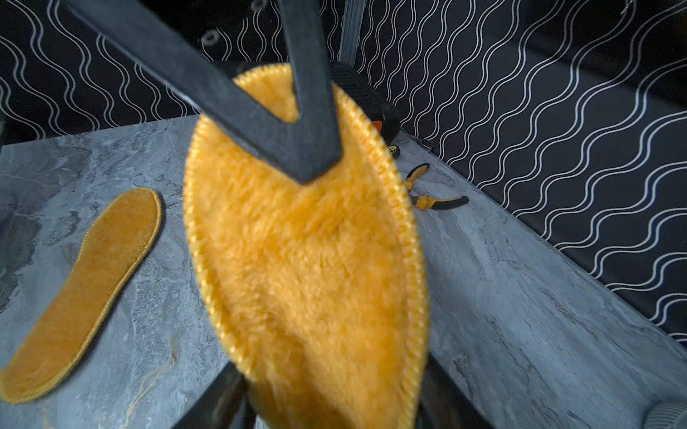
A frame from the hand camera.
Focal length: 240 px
<question>What depth does the camera see the fuzzy orange insole located at 120,236 at? Use inches.</question>
<answer>11.9 in.</answer>
<question>Left or right: where is the fuzzy orange insole located at 120,236 relative to the jaws?</question>
<answer>Left.</answer>
